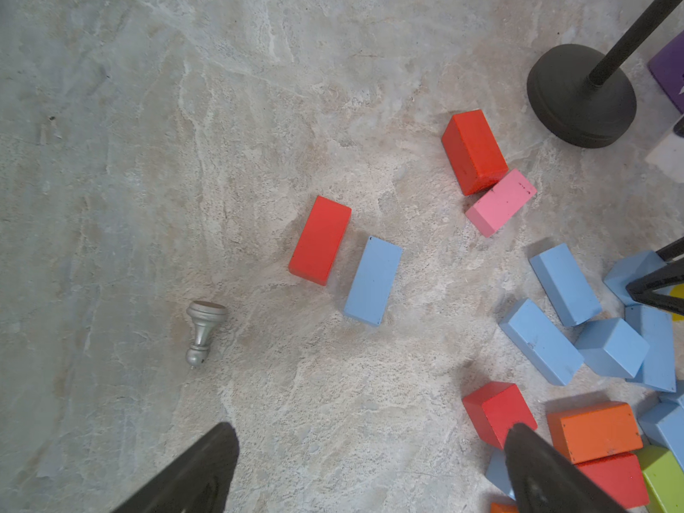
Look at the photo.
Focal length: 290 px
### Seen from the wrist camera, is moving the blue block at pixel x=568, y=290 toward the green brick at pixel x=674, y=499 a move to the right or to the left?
right

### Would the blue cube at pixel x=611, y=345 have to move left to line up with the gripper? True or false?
true

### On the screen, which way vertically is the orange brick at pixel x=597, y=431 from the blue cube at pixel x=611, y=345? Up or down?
down

